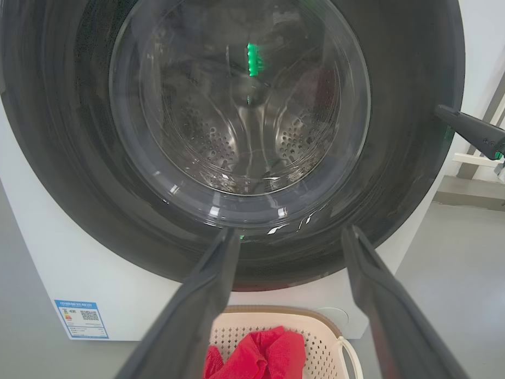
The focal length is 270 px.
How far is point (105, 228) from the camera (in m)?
0.319
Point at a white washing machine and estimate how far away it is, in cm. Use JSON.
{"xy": [80, 269], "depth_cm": 38.9}
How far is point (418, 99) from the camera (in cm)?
28.8
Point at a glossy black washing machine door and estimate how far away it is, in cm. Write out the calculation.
Position in the image: (77, 136)
Edge pixels: (19, 145), (449, 145)
Span in the image = 449 - 19 = 430 px
Actual span ≈ 46.5 cm
Distance = focal length * actual span / span in the image = 270 * 46.5 / 430 = 29.2 cm
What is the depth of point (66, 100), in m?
0.263
